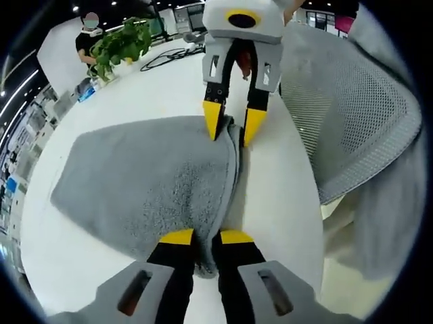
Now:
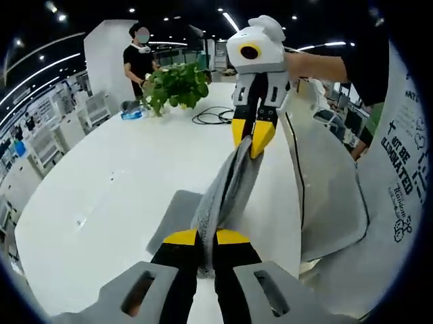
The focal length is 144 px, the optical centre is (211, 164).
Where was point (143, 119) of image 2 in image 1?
[97, 92]
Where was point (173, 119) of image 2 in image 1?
[122, 78]
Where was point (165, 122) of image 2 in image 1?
[116, 84]
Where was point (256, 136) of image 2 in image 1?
moved
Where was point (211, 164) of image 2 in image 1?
[150, 94]
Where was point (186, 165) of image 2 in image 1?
[122, 106]
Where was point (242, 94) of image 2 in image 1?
moved
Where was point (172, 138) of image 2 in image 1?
[117, 91]
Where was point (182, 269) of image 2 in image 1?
on the gripper
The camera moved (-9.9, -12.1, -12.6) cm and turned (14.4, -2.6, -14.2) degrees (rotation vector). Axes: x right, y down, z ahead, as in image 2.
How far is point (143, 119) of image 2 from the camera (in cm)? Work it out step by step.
Match in image 1: (97, 92)
Lens distortion: too large to triangulate
Depth by eye ≈ 78.2 cm
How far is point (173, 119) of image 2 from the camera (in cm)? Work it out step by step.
Match in image 1: (122, 78)
Lens distortion: too large to triangulate
Depth by eye ≈ 74.2 cm
